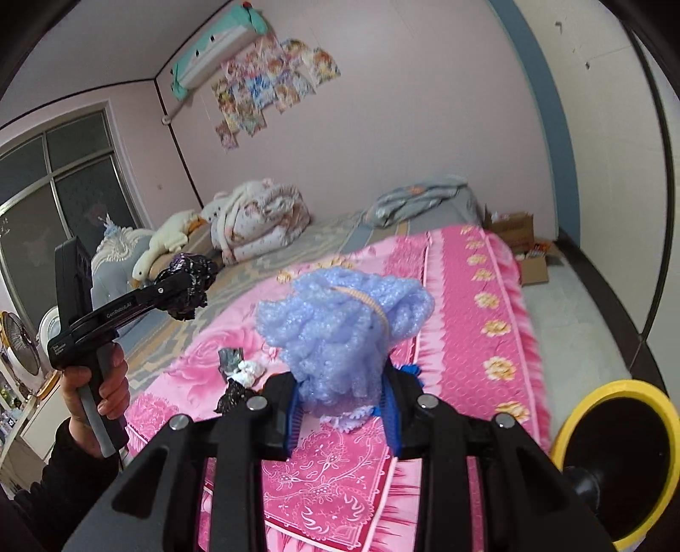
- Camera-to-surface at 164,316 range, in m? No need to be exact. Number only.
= 1.4
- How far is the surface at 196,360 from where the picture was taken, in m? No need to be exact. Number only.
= 0.6
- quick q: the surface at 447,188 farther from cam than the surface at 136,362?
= yes
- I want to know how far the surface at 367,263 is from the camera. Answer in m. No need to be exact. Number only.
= 0.8
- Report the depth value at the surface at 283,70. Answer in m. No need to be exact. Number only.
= 1.4
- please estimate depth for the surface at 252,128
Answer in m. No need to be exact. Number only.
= 1.7
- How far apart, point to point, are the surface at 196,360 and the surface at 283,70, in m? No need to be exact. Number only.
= 1.9
